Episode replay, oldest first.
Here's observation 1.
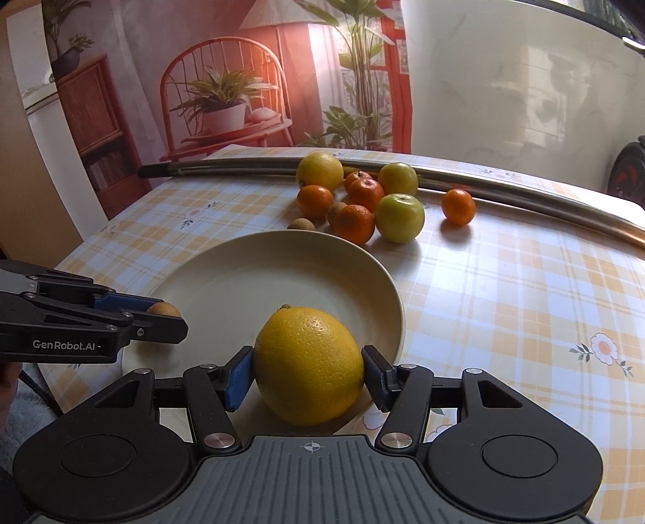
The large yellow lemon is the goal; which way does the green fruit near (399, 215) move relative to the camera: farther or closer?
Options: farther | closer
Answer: closer
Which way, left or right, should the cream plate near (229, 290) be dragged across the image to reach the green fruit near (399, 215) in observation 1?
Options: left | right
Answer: right
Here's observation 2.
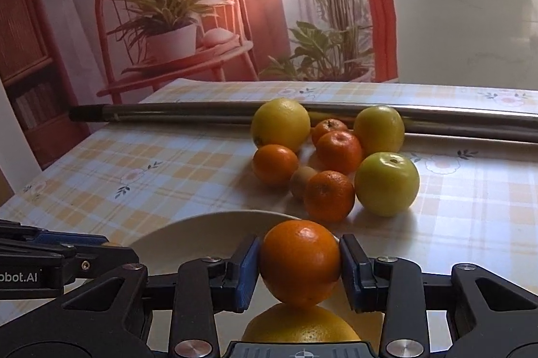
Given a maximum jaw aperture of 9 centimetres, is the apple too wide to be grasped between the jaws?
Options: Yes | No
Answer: No
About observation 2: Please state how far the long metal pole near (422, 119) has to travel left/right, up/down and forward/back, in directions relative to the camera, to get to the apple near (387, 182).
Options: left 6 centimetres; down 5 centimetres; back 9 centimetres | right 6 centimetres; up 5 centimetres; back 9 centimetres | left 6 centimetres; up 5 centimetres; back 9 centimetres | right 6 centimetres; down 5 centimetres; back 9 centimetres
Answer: left 6 centimetres; down 5 centimetres; back 9 centimetres
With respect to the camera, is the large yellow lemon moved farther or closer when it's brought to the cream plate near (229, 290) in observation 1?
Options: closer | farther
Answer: farther
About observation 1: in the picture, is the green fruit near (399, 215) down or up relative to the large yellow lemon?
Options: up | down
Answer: up
